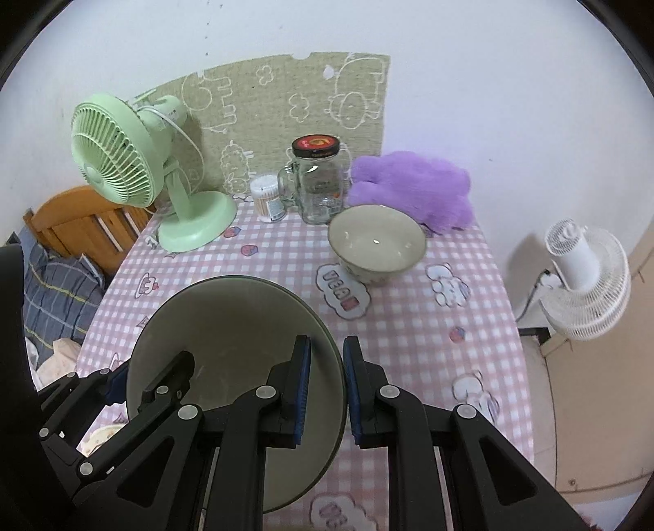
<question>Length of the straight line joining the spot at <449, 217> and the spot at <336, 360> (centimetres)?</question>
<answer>roughly 37.3 centimetres</answer>
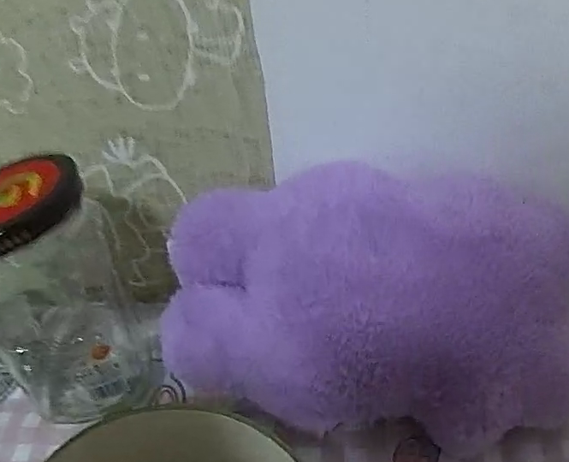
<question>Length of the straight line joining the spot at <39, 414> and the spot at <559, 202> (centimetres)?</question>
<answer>roughly 33.3 centimetres</answer>
